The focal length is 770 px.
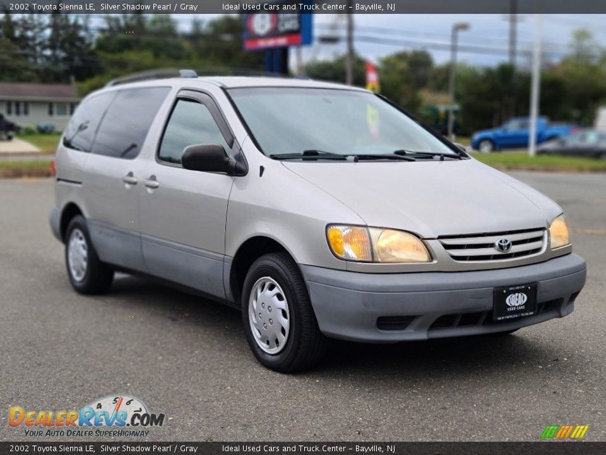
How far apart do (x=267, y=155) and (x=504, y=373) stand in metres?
1.83

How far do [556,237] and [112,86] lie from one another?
414cm

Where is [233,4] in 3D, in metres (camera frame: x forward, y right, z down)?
(15.45, -1.38, -4.45)

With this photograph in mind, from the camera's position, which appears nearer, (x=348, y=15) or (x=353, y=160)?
(x=353, y=160)

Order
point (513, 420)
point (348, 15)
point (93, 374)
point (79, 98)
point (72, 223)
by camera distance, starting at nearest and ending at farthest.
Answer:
point (513, 420)
point (93, 374)
point (72, 223)
point (79, 98)
point (348, 15)

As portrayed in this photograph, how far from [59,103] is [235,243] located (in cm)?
950

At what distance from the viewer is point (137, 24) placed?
25.3 meters

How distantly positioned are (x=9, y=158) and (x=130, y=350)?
39.7 ft

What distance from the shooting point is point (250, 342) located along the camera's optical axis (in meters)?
4.54

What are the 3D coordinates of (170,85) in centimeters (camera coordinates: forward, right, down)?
(567, -97, -104)

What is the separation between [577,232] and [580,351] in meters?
5.21

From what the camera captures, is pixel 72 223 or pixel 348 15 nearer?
pixel 72 223

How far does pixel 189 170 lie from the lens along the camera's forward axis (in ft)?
16.5

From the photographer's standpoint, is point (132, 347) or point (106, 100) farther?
point (106, 100)

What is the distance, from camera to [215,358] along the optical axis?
15.3ft

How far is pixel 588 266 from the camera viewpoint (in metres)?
7.32

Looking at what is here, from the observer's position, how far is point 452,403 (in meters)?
3.82

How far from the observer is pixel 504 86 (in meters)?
52.6

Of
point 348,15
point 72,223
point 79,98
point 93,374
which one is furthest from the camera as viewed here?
point 348,15

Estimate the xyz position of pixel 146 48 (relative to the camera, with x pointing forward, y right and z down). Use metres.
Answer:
(32.00, -6.48, -7.37)

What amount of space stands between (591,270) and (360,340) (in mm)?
3993

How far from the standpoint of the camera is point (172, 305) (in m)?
6.17

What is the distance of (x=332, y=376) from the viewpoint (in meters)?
4.25
